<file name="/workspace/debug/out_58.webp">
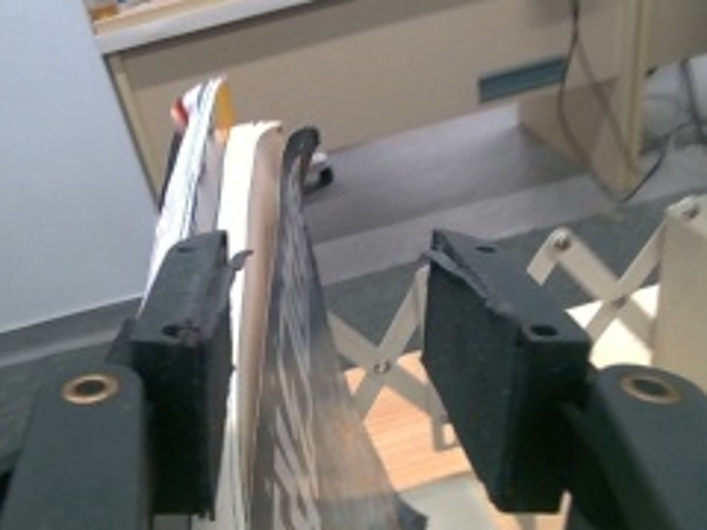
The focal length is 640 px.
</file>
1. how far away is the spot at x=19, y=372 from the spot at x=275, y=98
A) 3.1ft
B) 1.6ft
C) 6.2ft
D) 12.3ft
A)
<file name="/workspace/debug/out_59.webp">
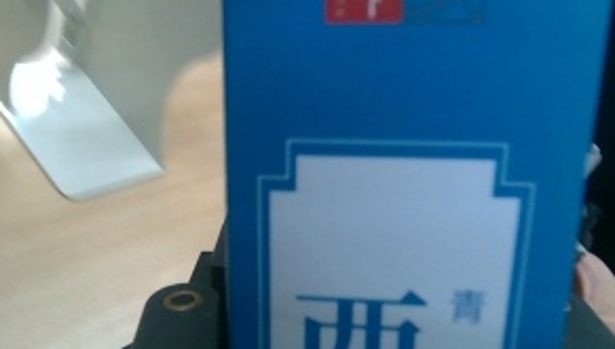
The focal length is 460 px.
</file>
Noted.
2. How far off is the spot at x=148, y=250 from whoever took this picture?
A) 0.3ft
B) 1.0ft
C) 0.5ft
B)
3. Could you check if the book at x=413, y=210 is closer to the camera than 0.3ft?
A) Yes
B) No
A)
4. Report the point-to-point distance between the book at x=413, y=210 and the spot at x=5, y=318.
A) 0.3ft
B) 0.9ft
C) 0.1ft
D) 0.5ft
B)
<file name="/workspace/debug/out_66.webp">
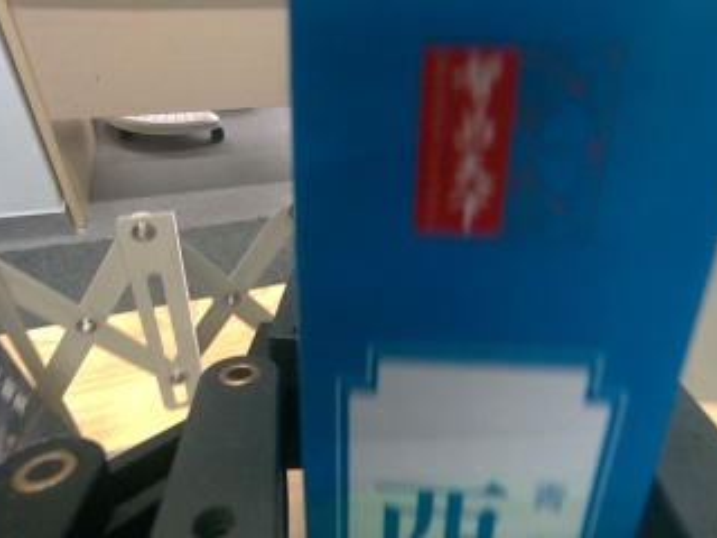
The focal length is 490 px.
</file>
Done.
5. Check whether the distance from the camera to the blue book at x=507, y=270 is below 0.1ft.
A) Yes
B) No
B)
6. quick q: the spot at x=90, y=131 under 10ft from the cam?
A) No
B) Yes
B)
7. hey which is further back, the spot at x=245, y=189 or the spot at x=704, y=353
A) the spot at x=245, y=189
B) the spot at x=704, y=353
A)
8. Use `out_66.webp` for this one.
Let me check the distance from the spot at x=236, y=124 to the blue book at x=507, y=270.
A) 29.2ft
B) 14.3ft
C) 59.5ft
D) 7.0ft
D)
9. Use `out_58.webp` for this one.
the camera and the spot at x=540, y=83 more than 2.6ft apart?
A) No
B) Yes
B)
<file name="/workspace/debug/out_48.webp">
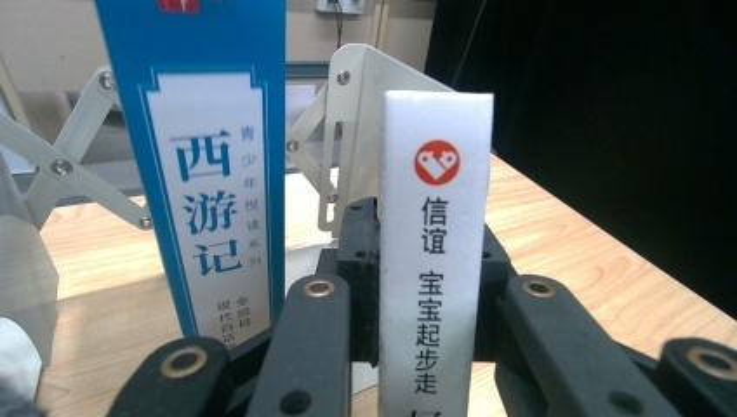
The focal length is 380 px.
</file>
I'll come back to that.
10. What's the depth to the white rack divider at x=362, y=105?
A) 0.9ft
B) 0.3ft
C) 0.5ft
A)
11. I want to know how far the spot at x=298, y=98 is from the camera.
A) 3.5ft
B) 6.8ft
B)
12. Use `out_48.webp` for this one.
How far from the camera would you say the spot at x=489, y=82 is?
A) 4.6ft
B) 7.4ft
A)
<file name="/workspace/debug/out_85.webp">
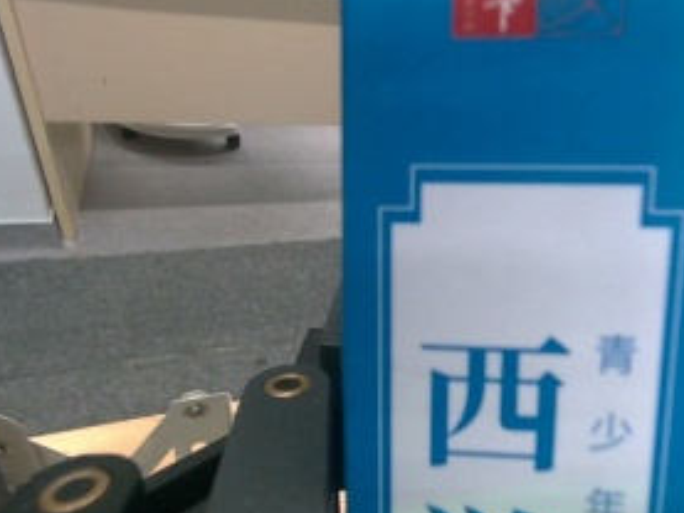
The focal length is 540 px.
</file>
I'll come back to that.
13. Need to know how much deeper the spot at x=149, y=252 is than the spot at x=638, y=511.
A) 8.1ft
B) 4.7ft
B)
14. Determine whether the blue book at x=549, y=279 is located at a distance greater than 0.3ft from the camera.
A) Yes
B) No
B)
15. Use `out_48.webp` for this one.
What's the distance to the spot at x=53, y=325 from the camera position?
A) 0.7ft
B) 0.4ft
A)
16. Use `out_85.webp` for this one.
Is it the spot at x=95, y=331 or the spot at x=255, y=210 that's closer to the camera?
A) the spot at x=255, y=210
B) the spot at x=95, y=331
B)
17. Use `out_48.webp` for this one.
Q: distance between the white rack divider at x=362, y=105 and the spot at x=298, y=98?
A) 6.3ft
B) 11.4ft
A)
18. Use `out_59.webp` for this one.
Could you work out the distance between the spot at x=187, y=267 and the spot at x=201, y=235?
0.1ft
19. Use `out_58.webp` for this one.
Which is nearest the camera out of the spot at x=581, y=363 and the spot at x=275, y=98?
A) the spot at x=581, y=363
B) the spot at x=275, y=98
A)
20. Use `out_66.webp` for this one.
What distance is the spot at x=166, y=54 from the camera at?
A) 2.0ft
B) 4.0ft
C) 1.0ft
B)
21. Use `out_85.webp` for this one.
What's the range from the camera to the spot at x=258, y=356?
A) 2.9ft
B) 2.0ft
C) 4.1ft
C)
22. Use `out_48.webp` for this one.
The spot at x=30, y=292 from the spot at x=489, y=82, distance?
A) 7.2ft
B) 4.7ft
B)
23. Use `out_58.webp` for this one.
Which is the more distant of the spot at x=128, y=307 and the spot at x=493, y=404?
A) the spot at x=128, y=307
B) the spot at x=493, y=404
A)
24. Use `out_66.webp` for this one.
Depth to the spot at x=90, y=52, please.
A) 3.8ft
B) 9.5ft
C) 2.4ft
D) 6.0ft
A)
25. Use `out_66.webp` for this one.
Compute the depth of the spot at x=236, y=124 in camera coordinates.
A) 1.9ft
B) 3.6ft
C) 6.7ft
C)
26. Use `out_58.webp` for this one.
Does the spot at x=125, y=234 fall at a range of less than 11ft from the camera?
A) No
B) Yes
B)
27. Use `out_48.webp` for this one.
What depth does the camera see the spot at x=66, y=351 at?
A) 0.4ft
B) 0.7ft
B)
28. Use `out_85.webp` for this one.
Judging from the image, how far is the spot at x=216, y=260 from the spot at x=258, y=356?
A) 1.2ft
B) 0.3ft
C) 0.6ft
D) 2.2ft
A)
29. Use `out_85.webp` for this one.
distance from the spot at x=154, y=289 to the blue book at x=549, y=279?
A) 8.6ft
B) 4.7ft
B)
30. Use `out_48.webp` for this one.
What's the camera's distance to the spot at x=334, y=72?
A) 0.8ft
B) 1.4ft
A)
